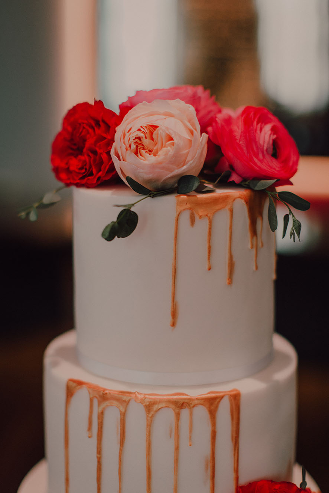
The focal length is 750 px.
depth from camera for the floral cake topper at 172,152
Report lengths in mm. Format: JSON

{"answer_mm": 531}

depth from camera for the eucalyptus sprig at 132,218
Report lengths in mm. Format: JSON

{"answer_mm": 545}

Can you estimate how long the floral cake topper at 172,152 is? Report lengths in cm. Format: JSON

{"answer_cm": 18.5}

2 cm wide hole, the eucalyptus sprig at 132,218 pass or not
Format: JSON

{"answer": false}

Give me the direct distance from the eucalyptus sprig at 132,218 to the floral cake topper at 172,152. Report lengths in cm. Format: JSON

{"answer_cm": 5.6}

